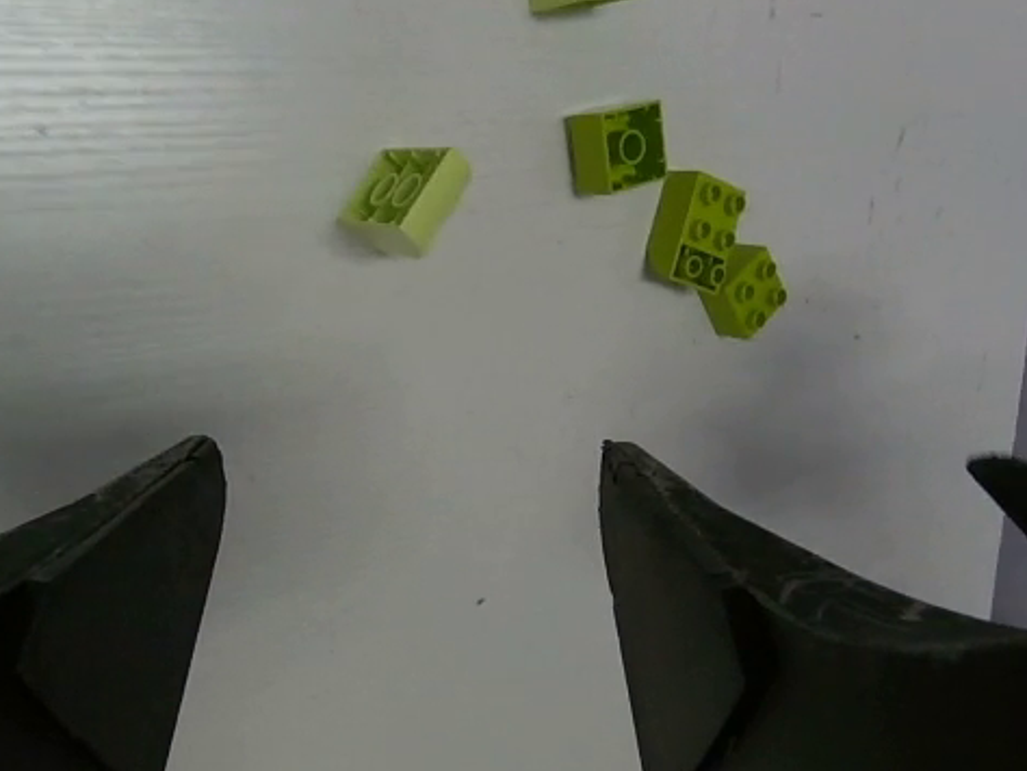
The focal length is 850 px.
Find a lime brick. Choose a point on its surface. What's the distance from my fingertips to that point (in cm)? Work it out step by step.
Where the fingertips would meet: at (408, 459), depth ≈ 14.9 cm
Lime brick: at (408, 193), depth ≈ 28.4 cm
Forward = object depth - fingertip depth = 28.4 - 14.9 = 13.5 cm
Right of the fingertips ≈ -0.5 cm
Down from the fingertips ≈ -7.3 cm
Distance = √(forward² + right² + down²) = √(13.5² + (-0.5)² + (-7.3)²) = 15.4 cm
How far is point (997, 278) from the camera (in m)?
0.54
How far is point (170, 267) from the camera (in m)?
0.27
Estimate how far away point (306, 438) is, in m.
0.31
